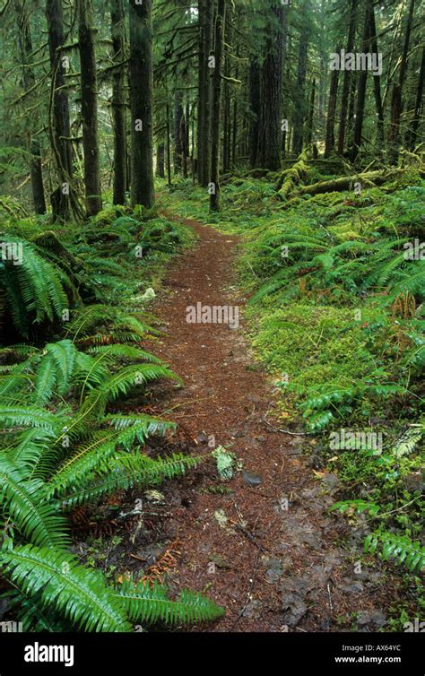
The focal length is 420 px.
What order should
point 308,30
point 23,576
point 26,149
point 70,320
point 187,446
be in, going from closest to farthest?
point 23,576 < point 187,446 < point 70,320 < point 26,149 < point 308,30

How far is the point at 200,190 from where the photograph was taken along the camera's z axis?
61.6 feet

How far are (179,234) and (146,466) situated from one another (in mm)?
8485

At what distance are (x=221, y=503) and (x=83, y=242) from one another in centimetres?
738

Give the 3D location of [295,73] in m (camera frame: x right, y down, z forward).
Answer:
(4.35, -13.90, 21.89)

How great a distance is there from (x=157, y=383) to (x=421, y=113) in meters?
14.7

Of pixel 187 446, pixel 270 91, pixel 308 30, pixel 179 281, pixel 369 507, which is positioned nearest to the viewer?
pixel 369 507

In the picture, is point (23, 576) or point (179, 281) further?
point (179, 281)

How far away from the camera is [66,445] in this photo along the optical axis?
2869mm

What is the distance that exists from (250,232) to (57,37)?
7.68 m

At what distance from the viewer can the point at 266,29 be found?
1522 cm

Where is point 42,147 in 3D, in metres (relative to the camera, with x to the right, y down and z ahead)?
(-6.30, -7.07, 15.48)

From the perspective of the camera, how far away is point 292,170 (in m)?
14.2

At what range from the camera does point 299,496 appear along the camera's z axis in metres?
3.05

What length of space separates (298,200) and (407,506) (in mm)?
11028

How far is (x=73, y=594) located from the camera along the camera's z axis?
6.29ft

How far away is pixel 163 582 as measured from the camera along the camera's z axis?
94.4 inches

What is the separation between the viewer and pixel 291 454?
11.4ft

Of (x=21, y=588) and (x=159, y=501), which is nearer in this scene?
(x=21, y=588)

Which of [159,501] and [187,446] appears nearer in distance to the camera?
[159,501]

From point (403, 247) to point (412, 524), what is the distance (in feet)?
16.4

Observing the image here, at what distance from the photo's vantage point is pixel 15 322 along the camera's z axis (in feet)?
15.6

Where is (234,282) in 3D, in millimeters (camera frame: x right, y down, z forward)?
(427, -1073, 8117)
